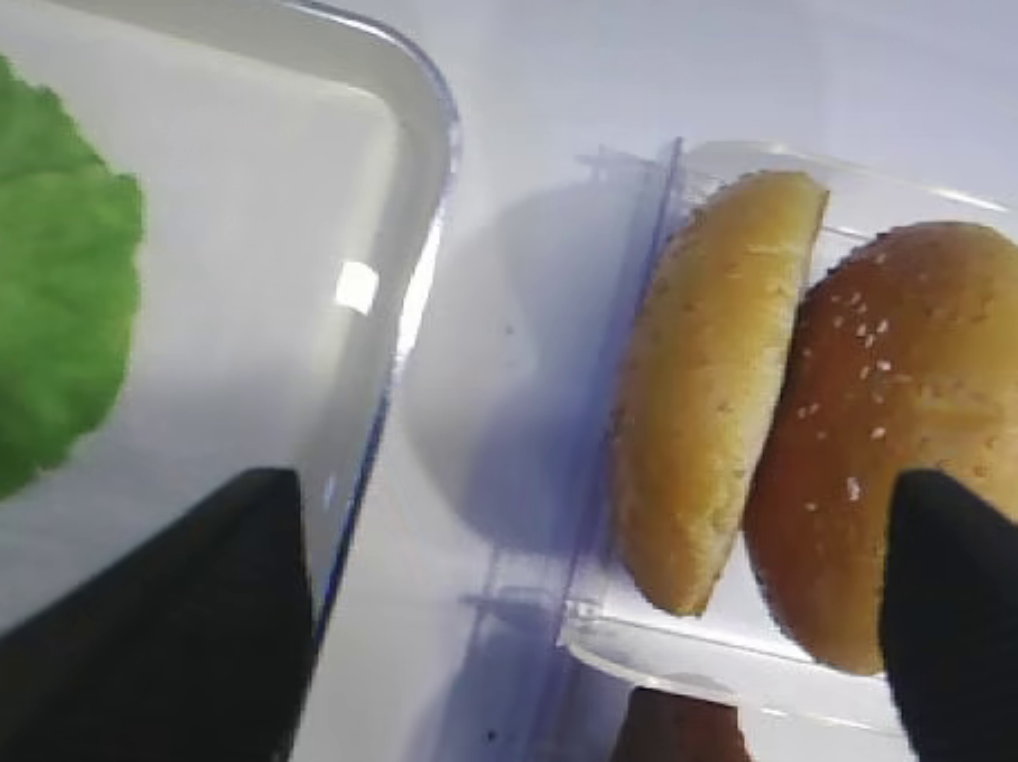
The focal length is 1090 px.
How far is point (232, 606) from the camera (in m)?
0.099
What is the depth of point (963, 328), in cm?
19.9
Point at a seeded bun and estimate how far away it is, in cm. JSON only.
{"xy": [929, 361], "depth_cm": 19.9}
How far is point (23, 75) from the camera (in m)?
0.264
